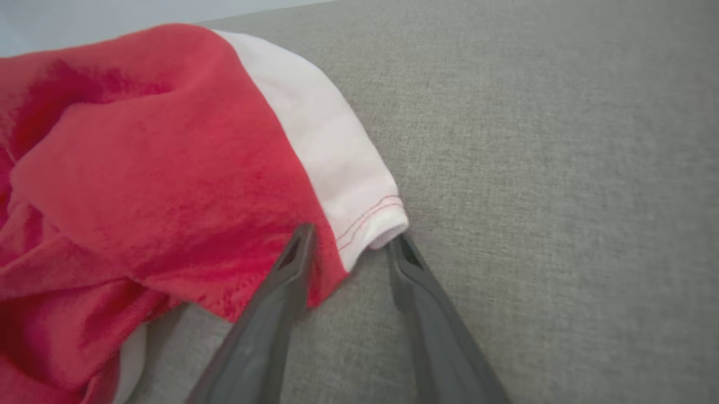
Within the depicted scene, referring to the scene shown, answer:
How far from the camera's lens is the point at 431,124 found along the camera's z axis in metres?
0.12

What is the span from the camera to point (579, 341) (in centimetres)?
7.3

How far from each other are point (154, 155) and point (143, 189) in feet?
0.04

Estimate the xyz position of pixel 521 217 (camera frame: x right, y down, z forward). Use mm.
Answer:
(55, -1, 93)

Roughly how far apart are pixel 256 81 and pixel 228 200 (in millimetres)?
52

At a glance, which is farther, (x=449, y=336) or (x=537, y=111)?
(x=537, y=111)

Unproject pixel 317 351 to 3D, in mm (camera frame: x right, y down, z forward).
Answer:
(-14, 43, 90)

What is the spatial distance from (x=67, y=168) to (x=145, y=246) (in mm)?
43

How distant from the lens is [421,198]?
10.6cm

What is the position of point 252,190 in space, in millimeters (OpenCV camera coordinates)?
(-39, -11, 101)

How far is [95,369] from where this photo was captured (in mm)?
85

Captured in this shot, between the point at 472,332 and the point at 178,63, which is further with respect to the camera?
the point at 178,63

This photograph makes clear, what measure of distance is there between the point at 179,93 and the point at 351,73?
9.4 centimetres

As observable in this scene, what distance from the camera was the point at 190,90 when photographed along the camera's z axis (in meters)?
0.10

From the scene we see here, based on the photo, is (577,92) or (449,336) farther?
(577,92)

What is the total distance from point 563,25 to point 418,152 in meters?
0.11

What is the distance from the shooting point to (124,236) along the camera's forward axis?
0.09 m

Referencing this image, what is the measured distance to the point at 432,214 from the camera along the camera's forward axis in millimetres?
102

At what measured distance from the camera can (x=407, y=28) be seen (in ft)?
0.58

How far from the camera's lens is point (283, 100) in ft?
0.37

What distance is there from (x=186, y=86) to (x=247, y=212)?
5.9cm
